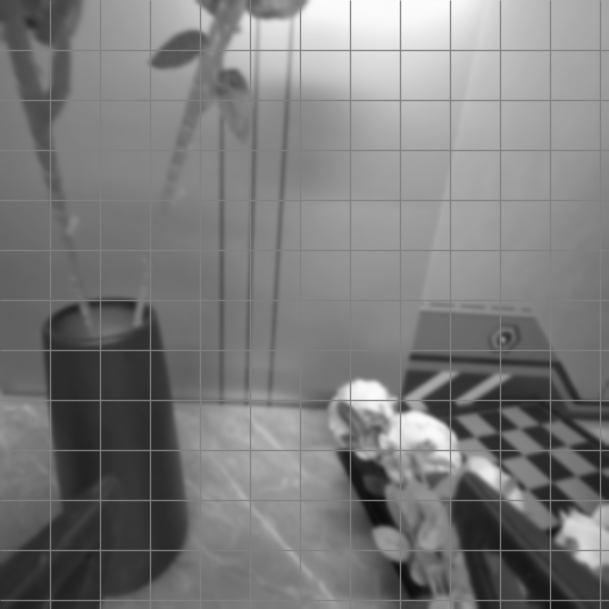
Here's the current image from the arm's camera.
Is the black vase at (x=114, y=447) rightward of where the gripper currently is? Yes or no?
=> no
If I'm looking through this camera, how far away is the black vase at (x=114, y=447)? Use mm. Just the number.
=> 230
